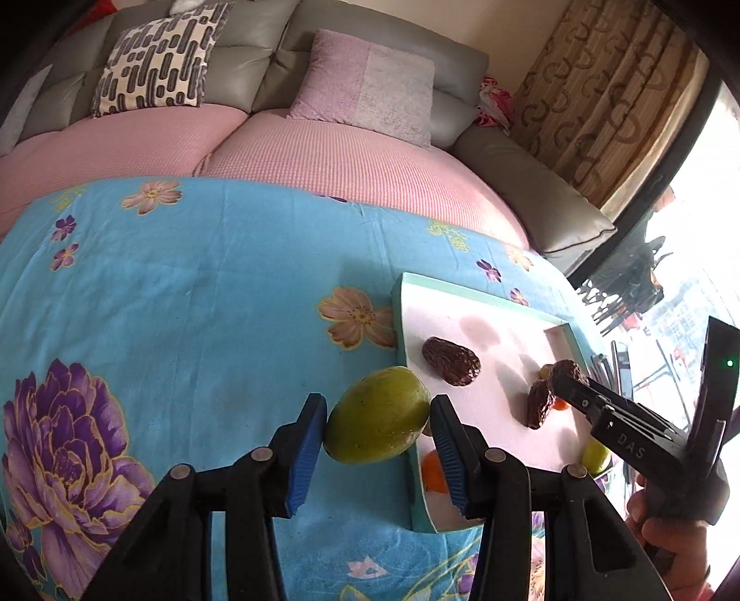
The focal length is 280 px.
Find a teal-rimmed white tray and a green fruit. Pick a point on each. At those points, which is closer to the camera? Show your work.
Teal-rimmed white tray: at (398, 318), depth ~ 25.1 cm
Green fruit: at (377, 416), depth ~ 10.4 cm
Compare the depths: 10.4 < 25.1
Closer: green fruit
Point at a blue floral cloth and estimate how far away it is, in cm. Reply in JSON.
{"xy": [208, 287], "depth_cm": 22.1}
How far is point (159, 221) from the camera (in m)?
0.23
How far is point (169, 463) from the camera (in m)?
0.13
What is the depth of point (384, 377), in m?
0.12
